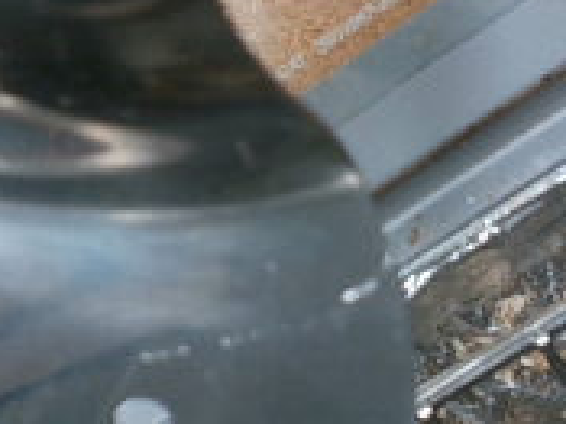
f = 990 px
I'd like the distance from the camera to pixel (502, 289). Roughly is fine. Say it as you would aloud. -> Nineteen centimetres
Who's closer to the camera, pixel (561, 98) or pixel (477, 406)? -> Pixel (561, 98)
what depth is pixel (441, 231) at
Roughly is fine. Say it as you would aloud. -> Eighteen centimetres
